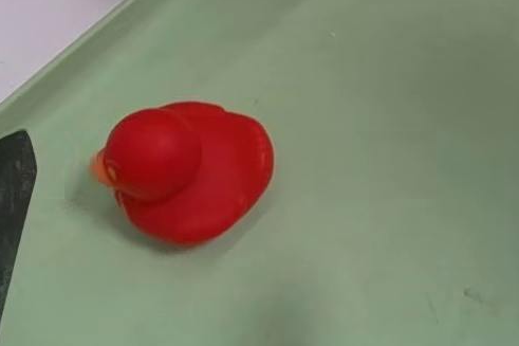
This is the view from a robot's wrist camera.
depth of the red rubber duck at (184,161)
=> around 19.4 centimetres
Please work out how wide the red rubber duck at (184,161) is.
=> around 4.6 centimetres
